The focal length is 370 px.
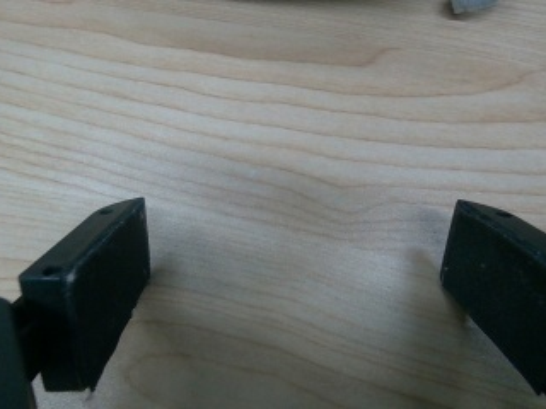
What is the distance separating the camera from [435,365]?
9.8 centimetres

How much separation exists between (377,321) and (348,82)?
0.276 feet

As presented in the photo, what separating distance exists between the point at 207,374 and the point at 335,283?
41 millimetres

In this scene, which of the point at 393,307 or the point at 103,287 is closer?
the point at 103,287

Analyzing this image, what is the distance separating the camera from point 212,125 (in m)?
0.126

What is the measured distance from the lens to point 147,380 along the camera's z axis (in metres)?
0.092

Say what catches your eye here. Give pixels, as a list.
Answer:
- cloth (471, 5)

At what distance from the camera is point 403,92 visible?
0.135 m

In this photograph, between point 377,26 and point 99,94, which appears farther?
point 377,26

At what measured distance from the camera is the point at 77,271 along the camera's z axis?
0.062 meters

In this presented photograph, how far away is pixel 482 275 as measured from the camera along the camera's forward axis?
3.23 inches

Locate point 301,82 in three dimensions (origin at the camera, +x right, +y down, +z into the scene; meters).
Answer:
(0.010, -0.045, 0.136)

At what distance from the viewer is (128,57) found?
0.140 metres

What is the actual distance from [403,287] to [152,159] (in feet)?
0.280

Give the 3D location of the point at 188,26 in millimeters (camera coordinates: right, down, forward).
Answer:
(-34, -72, 148)

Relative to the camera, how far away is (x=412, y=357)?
9.8 centimetres

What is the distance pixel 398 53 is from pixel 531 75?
49mm

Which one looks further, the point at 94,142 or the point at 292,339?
the point at 94,142
